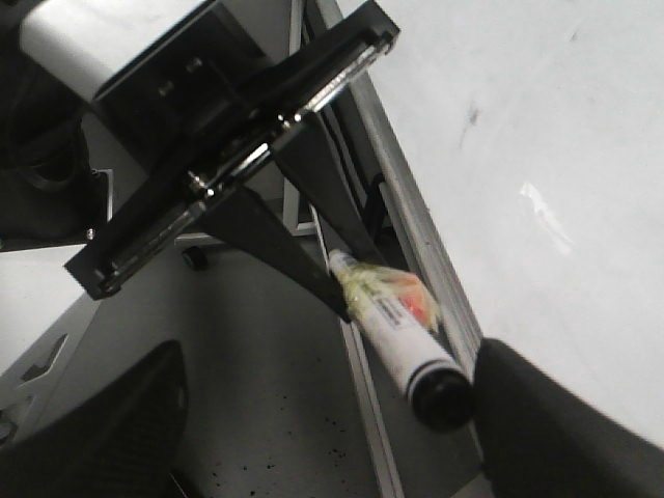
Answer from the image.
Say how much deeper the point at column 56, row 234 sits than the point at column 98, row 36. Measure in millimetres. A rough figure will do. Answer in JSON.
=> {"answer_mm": 283}
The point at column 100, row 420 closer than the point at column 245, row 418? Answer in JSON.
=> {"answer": true}
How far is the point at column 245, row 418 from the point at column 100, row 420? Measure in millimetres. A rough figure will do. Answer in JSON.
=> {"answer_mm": 1130}
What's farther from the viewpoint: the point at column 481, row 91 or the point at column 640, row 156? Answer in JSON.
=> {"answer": "point at column 481, row 91"}
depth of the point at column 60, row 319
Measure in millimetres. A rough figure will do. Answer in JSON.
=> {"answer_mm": 413}
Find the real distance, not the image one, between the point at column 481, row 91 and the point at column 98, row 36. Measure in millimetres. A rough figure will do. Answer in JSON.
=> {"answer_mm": 277}
